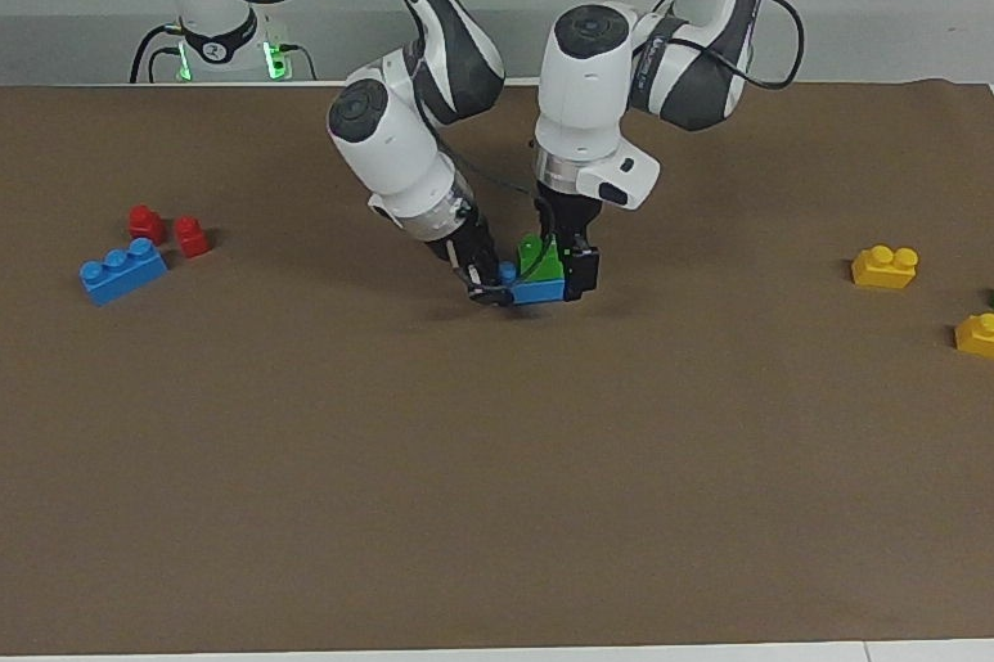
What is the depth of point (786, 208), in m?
1.103
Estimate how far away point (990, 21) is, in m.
2.009
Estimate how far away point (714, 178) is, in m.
1.136
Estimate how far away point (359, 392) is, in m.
0.940
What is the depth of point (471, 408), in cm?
92.9
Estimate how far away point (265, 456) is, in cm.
89.2
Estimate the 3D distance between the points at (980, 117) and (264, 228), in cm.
109.2
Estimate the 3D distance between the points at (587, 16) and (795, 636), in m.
0.645
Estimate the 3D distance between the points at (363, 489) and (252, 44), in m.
0.784
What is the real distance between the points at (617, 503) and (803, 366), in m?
0.294
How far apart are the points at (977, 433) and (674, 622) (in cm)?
43.7
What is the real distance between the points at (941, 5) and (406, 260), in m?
1.668
